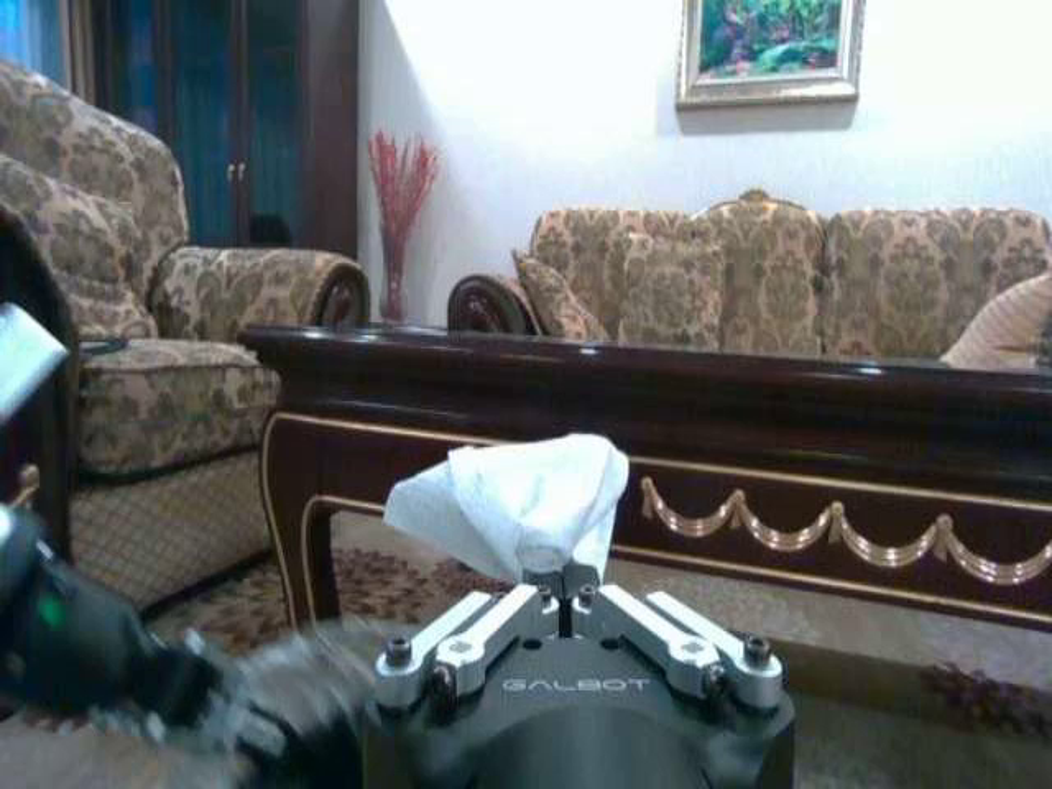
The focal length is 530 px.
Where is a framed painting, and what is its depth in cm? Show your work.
Position in the image: (750, 50)
Edge pixels: (681, 54), (860, 54)
Size in pixels = 860 − 681 = 179 px
Actual size ≈ 76.3 cm
Distance = focal length × actual size / size in pixels = 530 × 76.3 / 179 = 225.9 cm
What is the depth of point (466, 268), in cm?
289.4
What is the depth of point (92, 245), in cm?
136.9
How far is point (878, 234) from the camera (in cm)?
207.6
